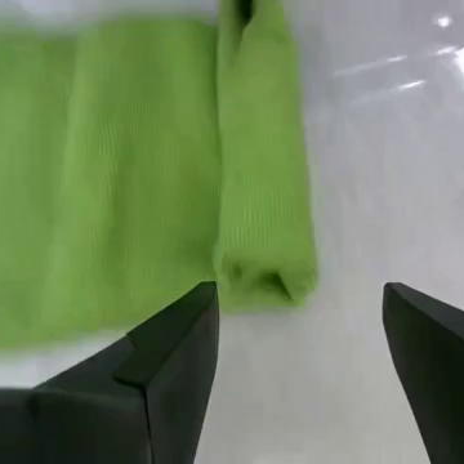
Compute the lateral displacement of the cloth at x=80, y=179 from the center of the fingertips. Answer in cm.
left by 8.7 centimeters
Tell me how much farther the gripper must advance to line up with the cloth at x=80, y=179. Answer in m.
roughly 0.071 meters
